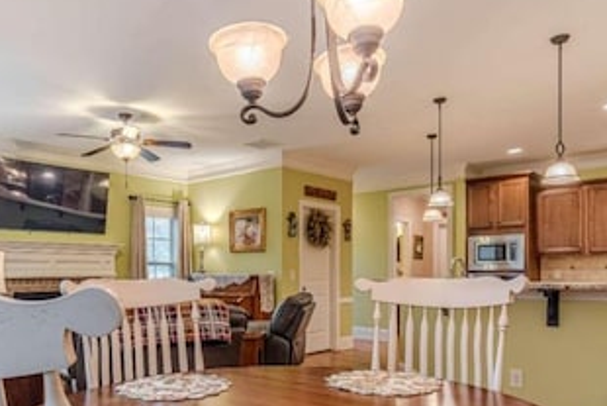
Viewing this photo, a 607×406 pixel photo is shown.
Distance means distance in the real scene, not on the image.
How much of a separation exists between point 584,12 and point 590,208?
4.05m

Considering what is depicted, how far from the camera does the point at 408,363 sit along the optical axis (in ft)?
6.47

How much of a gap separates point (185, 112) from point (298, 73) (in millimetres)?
1451

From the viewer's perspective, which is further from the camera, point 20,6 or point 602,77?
point 602,77

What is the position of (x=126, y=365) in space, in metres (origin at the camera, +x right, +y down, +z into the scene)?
(-0.67, 0.61, 1.78)

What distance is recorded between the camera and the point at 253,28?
1.84 m

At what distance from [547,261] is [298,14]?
5284 mm

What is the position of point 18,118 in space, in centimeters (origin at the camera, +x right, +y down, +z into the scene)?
(-282, -80, 498)

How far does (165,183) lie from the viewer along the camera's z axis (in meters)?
7.60

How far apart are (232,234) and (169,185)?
1.36m

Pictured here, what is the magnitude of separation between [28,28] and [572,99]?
167 inches

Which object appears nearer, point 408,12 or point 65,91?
point 408,12

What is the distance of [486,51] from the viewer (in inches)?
146

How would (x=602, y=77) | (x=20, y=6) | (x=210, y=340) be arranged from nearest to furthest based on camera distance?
(x=20, y=6), (x=210, y=340), (x=602, y=77)

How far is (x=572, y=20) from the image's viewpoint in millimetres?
3293

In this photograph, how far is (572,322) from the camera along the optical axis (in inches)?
126

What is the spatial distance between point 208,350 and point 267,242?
3165 millimetres

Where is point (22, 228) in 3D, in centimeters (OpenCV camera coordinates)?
(-334, 32, 580)

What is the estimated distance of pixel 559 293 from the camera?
10.6 feet

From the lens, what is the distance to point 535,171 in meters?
7.09

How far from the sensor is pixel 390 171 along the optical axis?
310 inches

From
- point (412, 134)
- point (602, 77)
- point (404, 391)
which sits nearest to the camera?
point (404, 391)
